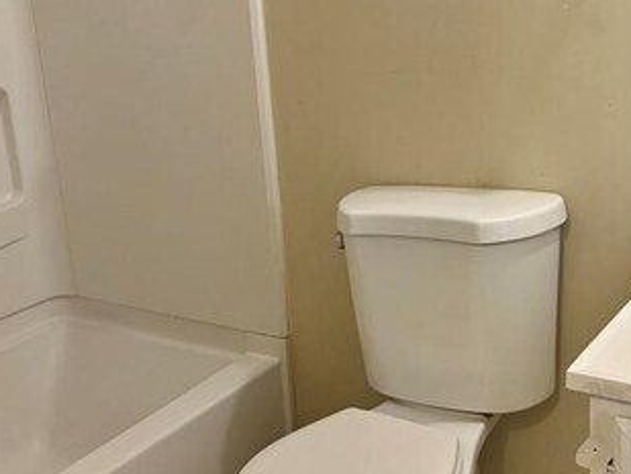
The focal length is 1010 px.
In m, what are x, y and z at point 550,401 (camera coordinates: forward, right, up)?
(1.96, 0.46, -0.32)

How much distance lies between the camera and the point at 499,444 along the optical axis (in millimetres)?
2064

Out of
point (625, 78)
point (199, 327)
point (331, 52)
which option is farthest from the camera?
point (199, 327)

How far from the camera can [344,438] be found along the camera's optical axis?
5.87ft

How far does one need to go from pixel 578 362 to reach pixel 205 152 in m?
1.14

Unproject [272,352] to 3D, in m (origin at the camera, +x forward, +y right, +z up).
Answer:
(2.28, -0.09, -0.26)

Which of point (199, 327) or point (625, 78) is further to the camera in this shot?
point (199, 327)

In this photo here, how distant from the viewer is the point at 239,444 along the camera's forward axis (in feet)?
7.29

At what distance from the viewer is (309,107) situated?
6.80 feet

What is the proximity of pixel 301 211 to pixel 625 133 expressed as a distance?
2.40 ft

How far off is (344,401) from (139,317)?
0.56 metres

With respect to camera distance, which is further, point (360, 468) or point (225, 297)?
point (225, 297)

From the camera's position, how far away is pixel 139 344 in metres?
2.46

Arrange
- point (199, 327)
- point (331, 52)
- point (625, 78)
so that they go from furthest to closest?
point (199, 327) → point (331, 52) → point (625, 78)

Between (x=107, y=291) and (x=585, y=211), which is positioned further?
(x=107, y=291)

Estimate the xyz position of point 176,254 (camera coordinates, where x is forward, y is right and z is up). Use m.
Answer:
(2.33, -0.31, -0.04)

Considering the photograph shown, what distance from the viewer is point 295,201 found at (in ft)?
7.10

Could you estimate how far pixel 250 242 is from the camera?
2224 mm

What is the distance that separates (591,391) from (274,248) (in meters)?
1.05

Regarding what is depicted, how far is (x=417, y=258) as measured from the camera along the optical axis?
1.83 meters

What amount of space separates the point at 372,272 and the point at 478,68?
0.43 meters

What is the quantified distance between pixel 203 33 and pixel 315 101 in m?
0.28

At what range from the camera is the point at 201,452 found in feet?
6.95
